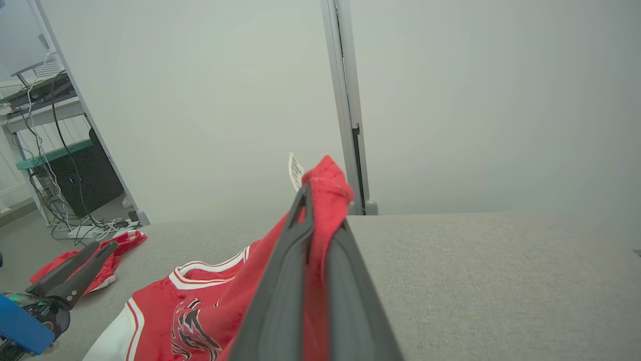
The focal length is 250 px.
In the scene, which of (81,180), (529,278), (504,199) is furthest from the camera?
(81,180)

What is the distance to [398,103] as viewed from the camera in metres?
0.654

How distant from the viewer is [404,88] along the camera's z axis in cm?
63.4

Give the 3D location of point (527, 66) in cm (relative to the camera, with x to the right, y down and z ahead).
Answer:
(48.4, -25.7, 54.4)

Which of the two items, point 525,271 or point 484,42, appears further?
point 484,42

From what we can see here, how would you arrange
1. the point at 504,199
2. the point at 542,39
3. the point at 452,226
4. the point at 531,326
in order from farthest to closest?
1. the point at 504,199
2. the point at 542,39
3. the point at 452,226
4. the point at 531,326

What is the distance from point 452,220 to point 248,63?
66.4 cm

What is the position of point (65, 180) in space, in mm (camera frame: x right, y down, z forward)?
(-1807, 15, 1677)

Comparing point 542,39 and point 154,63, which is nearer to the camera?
point 542,39

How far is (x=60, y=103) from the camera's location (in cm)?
102.2

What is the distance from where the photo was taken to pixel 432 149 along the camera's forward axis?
681mm

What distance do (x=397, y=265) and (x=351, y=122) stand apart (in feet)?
1.502

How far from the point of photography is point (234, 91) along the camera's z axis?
751mm

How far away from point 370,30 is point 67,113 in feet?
4.574

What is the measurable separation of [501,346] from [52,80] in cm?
169.0

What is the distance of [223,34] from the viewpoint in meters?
0.688

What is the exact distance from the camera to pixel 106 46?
789mm

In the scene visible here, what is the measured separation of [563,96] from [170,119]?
113.6 cm

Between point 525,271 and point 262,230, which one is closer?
point 525,271

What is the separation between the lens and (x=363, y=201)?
32.19 inches

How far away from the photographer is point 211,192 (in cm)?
94.8

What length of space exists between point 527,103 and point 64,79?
5.539 ft

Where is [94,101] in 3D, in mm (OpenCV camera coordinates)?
(-850, -292, 900)
